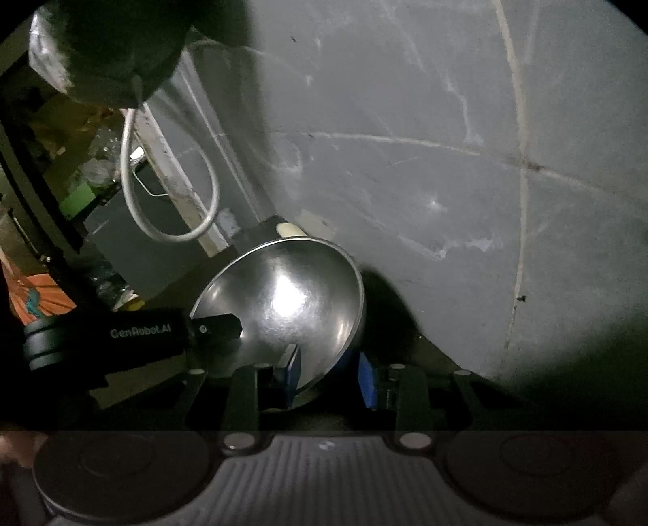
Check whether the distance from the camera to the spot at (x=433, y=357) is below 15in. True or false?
true
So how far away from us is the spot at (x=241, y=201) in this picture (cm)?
about 60.3cm
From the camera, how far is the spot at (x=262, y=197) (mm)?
about 460mm
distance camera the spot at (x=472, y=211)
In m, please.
about 0.100m
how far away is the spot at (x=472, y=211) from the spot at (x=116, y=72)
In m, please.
about 0.318m
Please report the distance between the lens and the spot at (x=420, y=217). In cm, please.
about 13.3cm
